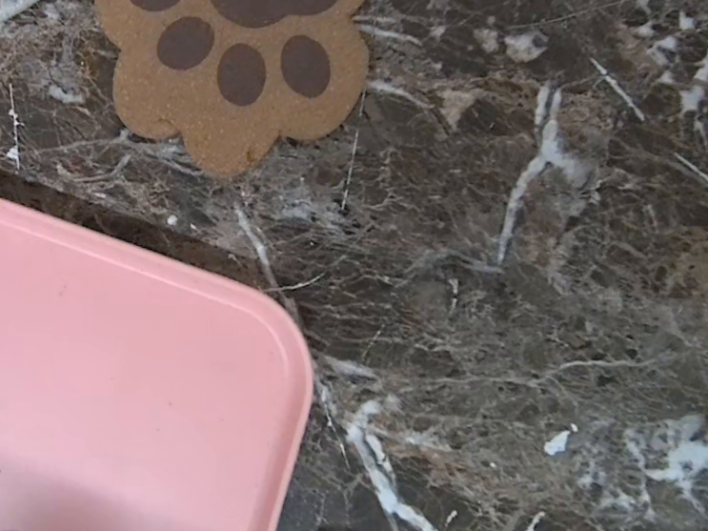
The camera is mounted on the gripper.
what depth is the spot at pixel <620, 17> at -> 29.3 centimetres
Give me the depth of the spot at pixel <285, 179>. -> 26.5 centimetres
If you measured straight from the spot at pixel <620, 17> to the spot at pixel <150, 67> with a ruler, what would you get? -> 19.2 centimetres
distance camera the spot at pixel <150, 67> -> 24.8 centimetres
